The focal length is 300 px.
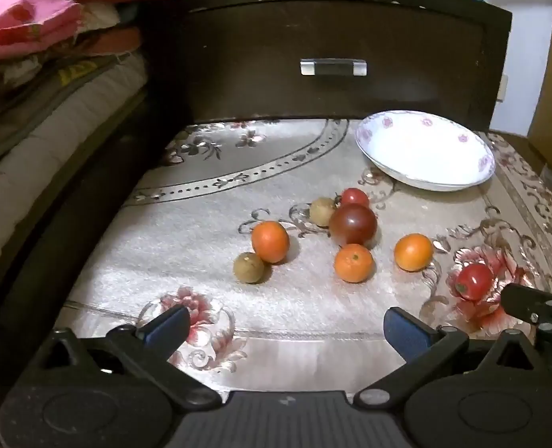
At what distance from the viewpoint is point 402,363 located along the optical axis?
17.5 centimetres

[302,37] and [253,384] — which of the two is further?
[302,37]

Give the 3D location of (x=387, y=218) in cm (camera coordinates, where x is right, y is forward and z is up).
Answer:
(11.1, 28.0, 0.6)

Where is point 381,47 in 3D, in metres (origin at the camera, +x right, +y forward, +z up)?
(0.143, 0.337, 0.246)

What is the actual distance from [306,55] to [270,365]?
378mm

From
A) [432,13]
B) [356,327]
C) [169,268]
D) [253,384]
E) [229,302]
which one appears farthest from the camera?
[432,13]

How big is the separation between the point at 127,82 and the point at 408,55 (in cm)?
40.0

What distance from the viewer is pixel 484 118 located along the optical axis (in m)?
0.370

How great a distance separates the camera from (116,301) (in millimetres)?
229

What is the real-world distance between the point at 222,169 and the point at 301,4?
24.8cm

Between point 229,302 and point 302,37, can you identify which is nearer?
point 229,302

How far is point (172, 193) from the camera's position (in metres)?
0.338

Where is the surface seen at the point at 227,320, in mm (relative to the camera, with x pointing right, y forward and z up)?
(-37, 214, -73)

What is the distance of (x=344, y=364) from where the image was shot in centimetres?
18.1

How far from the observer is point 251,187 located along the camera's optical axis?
1.093 feet

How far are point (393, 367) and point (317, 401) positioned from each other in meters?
0.149

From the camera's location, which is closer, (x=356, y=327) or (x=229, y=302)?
(x=356, y=327)

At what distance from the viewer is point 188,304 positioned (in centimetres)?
22.6

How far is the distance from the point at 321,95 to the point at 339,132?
63 millimetres

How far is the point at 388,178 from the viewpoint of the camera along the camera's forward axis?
325 mm

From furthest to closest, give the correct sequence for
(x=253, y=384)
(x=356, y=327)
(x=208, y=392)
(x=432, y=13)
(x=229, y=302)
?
(x=432, y=13) > (x=229, y=302) > (x=356, y=327) > (x=253, y=384) > (x=208, y=392)

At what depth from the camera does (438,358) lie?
0.069 metres

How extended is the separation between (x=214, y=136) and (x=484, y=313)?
16.05 inches
